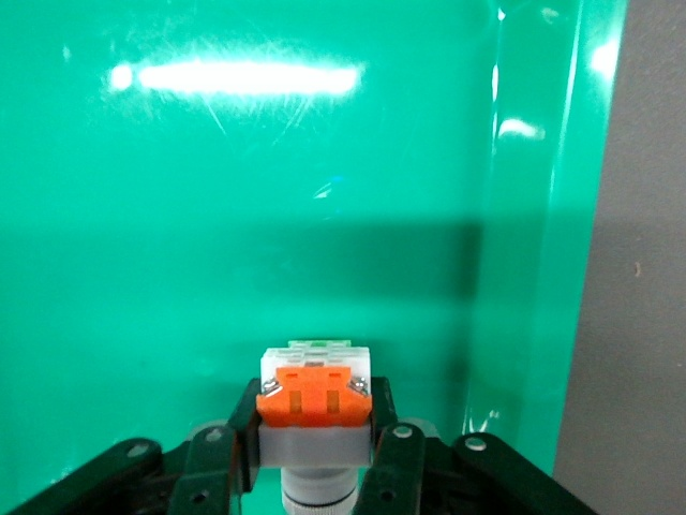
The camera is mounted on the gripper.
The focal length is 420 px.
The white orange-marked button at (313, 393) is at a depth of 134 millimetres.
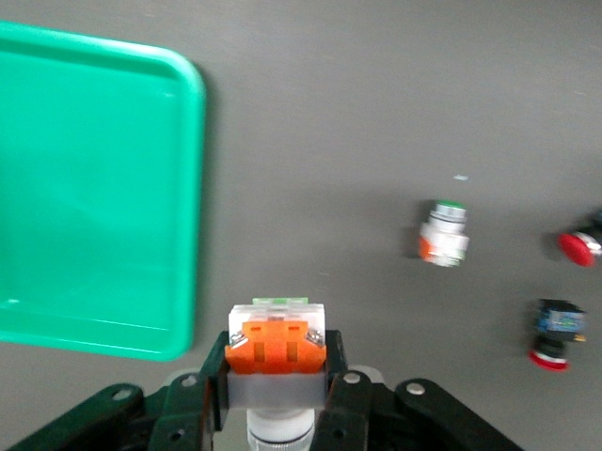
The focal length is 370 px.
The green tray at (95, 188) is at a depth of 379 millimetres.
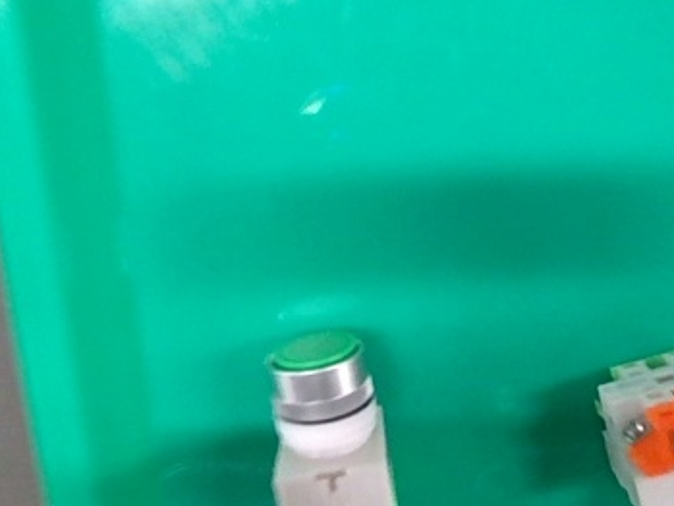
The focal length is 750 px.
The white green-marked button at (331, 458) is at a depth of 195 millimetres.
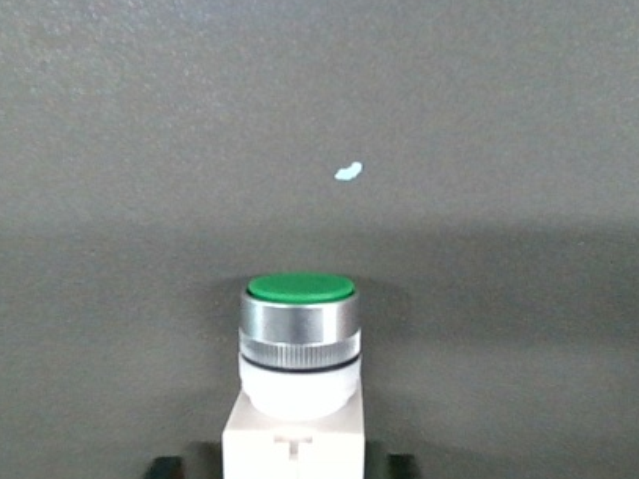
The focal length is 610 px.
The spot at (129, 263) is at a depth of 156 millimetres.
